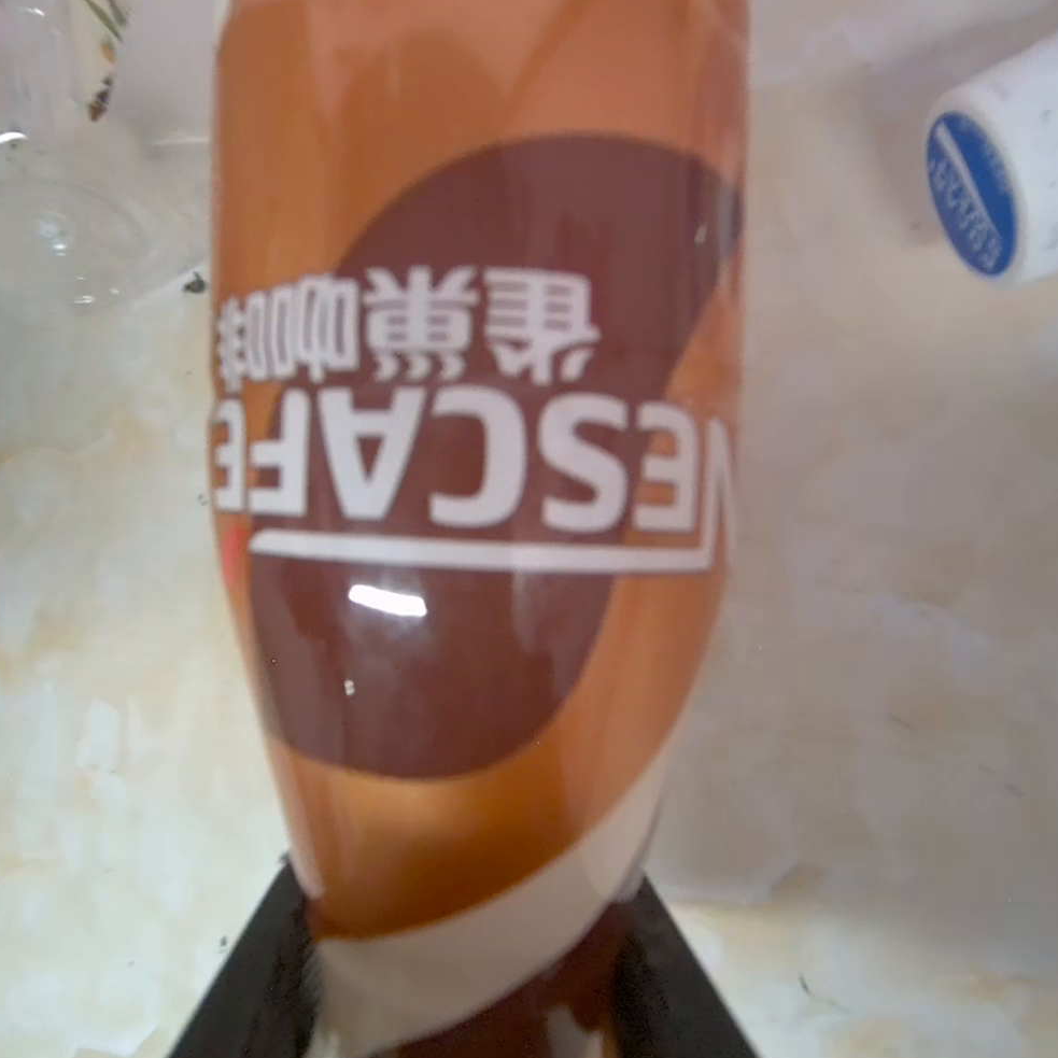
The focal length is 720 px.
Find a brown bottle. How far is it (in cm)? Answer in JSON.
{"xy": [483, 32], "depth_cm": 5.6}
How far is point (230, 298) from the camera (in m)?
0.065
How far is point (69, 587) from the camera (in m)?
0.205
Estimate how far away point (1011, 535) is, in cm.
12.8
